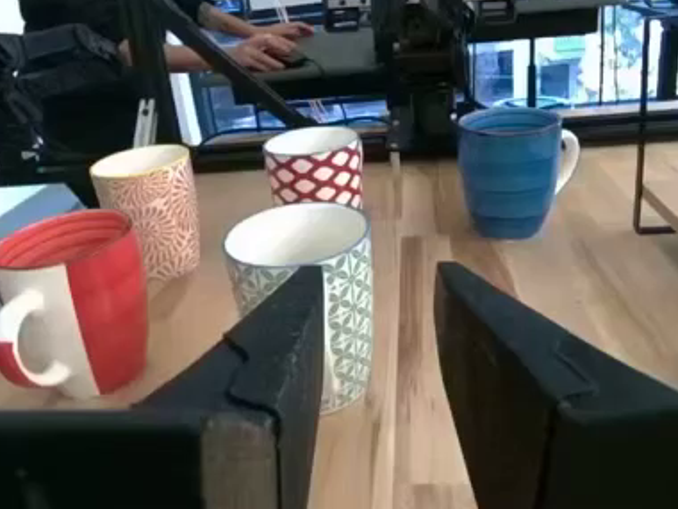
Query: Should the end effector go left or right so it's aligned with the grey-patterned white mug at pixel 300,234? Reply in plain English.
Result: It's left for the grey-patterned white mug at pixel 300,234.
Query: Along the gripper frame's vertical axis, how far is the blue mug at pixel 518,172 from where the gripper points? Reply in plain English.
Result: In the gripper's own frame, the vertical correction needed to align with the blue mug at pixel 518,172 is 3.9 in down.
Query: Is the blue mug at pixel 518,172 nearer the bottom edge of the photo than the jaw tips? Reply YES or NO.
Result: NO.
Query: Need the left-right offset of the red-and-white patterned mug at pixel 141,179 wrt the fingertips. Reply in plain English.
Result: Probably 6.4 in to the left.
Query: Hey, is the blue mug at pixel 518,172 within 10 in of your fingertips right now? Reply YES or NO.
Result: NO
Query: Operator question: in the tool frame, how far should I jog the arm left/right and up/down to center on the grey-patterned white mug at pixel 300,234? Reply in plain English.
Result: To center the grey-patterned white mug at pixel 300,234 on the tool axis, the gripper moves 1.0 in to the left and 4.0 in down.
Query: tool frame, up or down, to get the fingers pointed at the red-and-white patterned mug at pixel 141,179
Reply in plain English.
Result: For pointing at the red-and-white patterned mug at pixel 141,179, the required vertical shift in the gripper's own frame is down.
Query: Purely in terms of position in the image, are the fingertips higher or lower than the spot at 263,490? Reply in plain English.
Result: In the image, the fingertips appear higher than the spot at 263,490.
